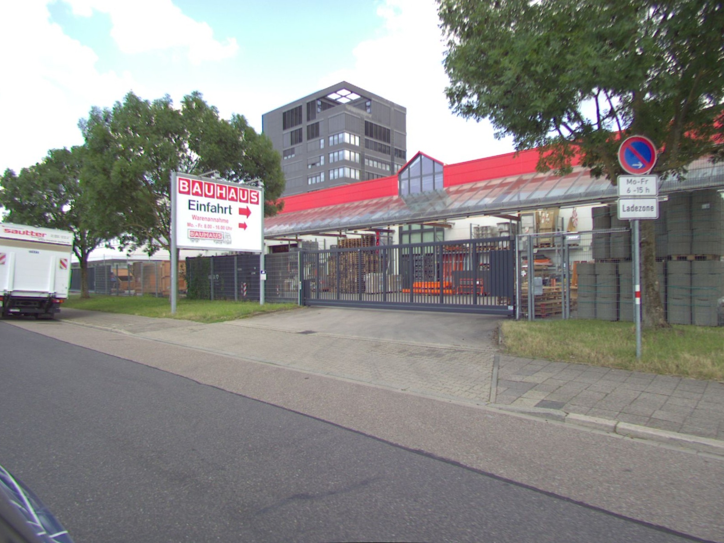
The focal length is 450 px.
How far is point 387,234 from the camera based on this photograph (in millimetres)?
34872

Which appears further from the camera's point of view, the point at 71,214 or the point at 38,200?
the point at 71,214

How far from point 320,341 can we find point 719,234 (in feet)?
31.3

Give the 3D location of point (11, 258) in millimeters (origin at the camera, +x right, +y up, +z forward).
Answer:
(-13441, 488, 17878)

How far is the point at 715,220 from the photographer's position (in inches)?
397

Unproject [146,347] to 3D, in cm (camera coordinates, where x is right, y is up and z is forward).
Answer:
(-514, -178, 1105)

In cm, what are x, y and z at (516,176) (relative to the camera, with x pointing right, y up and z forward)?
(983, 589, 2832)

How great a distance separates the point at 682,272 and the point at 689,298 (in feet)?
2.04

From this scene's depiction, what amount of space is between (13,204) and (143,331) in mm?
21303

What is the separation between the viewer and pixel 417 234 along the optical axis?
34.0m

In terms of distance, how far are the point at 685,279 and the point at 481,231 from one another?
1860cm

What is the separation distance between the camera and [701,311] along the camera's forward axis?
10213mm

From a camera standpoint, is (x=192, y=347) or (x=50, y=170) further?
(x=50, y=170)

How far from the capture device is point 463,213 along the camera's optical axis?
25336 millimetres

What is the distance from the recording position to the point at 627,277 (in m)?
11.3

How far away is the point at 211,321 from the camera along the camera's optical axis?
1551 centimetres

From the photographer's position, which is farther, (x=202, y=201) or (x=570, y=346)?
(x=202, y=201)

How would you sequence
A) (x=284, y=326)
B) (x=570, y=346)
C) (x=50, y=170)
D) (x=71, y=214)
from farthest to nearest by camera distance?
1. (x=71, y=214)
2. (x=50, y=170)
3. (x=284, y=326)
4. (x=570, y=346)

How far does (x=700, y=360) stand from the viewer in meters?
6.39

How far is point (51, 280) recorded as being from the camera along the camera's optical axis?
61.6ft

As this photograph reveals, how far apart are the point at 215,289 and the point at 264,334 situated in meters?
14.1

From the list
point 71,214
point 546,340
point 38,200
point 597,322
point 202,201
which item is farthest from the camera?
point 71,214

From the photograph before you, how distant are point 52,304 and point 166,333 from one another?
8516mm
